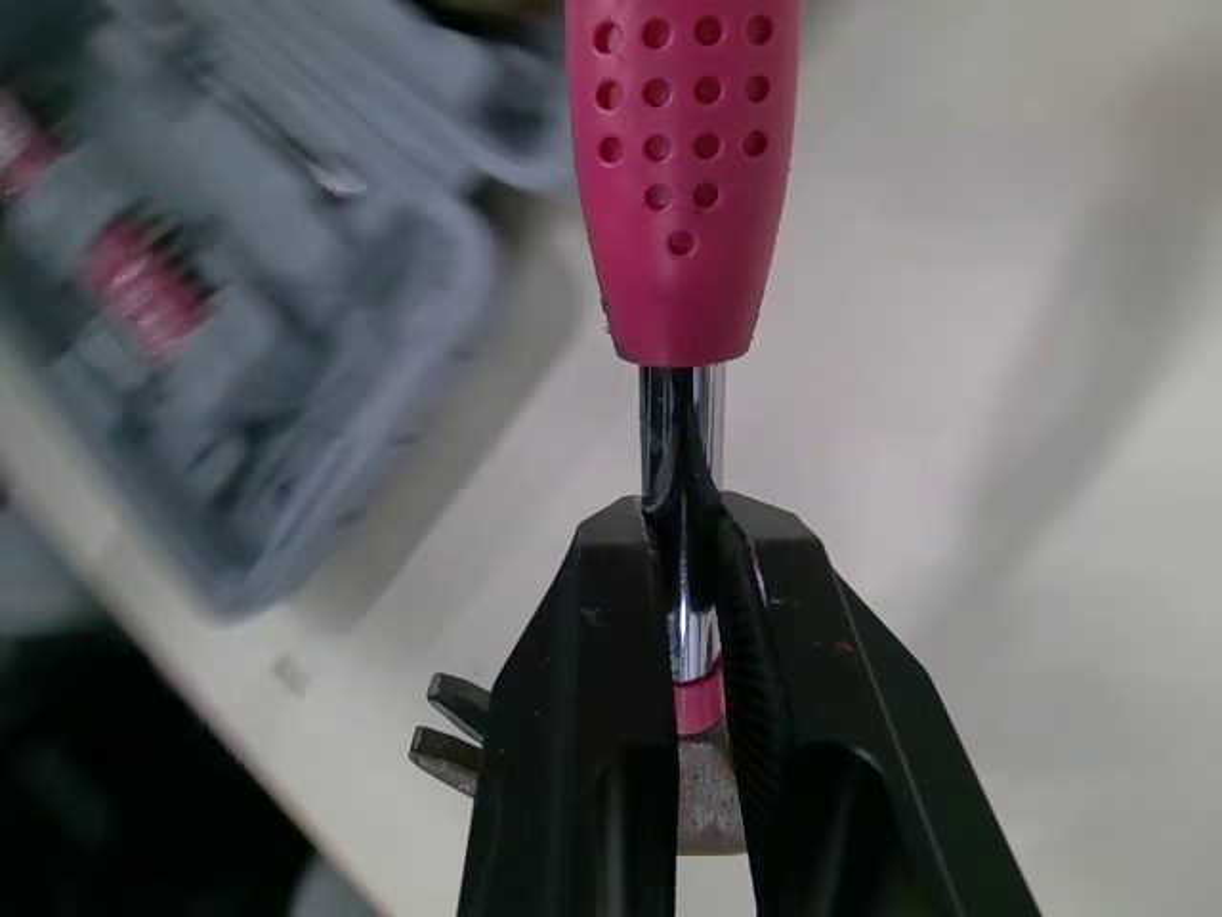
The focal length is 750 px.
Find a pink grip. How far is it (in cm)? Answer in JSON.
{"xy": [684, 85], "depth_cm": 7.1}
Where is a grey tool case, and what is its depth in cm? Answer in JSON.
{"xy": [252, 447], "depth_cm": 19.1}
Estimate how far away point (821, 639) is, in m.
0.07
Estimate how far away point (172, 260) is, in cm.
20.2
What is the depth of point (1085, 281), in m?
0.13
